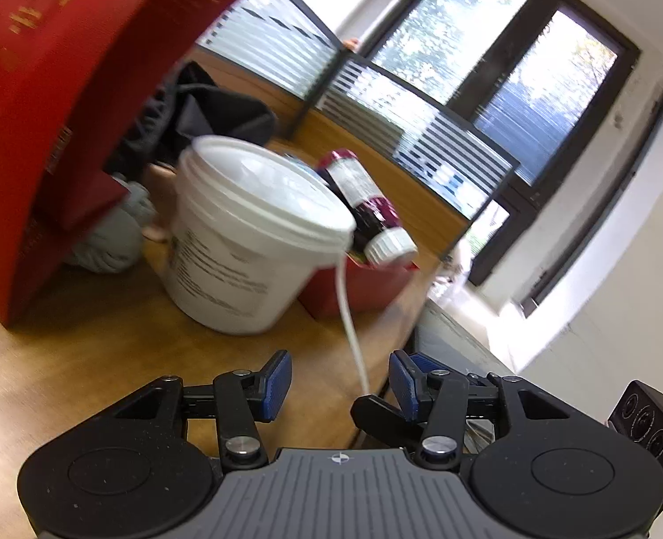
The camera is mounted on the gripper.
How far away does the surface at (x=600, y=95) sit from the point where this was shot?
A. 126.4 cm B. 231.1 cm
A
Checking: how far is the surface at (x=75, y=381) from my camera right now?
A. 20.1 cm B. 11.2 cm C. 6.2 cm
B
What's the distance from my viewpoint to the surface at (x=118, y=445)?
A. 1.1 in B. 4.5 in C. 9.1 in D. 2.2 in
D
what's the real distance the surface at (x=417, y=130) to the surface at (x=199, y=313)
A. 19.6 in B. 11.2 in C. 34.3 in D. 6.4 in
C
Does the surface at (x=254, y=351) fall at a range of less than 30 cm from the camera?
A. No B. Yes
B
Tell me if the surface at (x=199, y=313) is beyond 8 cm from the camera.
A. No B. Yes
B
